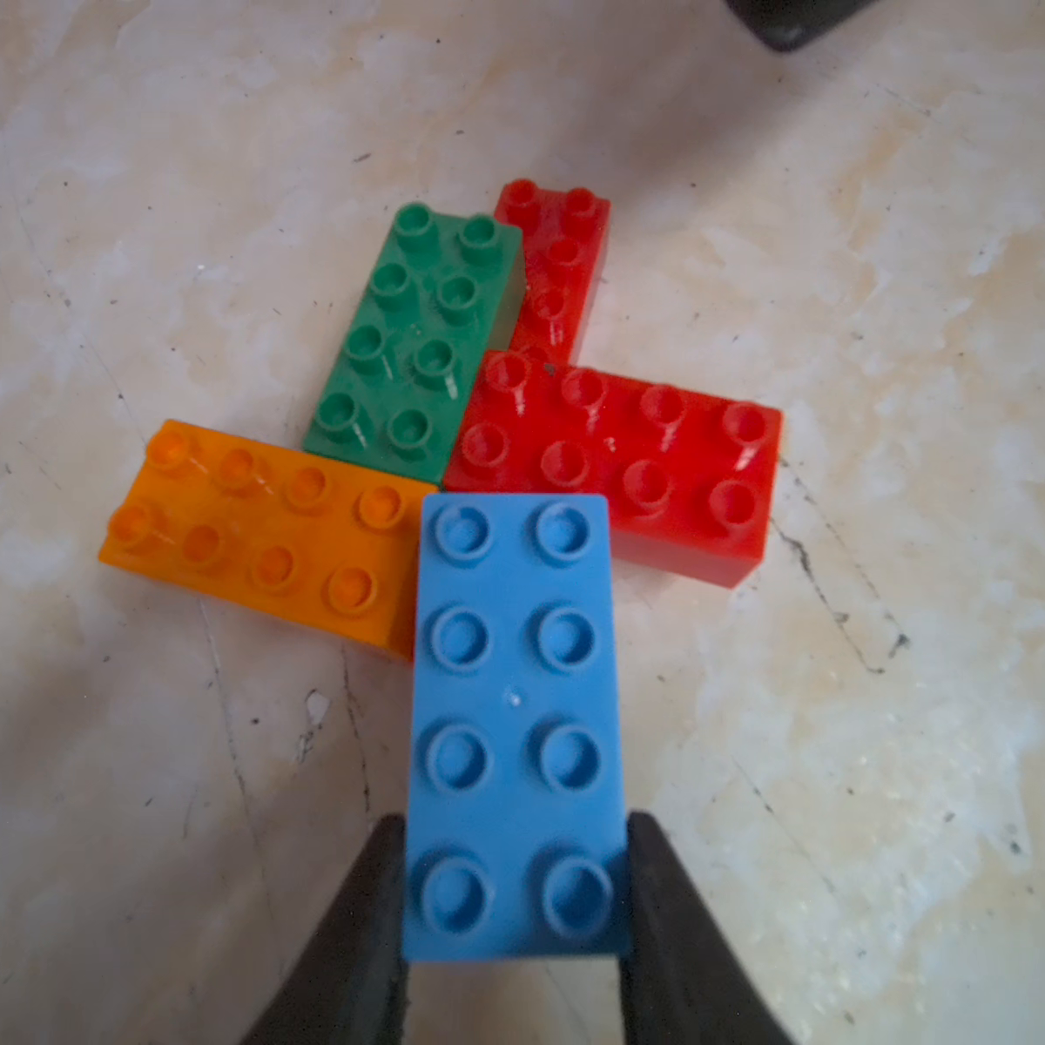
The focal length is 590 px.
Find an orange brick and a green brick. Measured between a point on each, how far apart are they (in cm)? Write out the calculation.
Orange brick: pixel (255, 535), depth ~ 11.4 cm
Green brick: pixel (415, 343), depth ~ 12.6 cm
Difference across the image ~ 4.8 cm
Depth difference = 12.6 - 11.4 = 1.2 cm
Total distance = sqrt(difference across the image**2 + depth difference**2) = sqrt(4.8**2 + 1.2**2) = 4.9 cm
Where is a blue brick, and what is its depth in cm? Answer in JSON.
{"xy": [512, 688], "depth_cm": 8.6}
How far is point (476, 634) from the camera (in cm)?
8.9
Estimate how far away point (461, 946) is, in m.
0.076
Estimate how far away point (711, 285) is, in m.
0.173
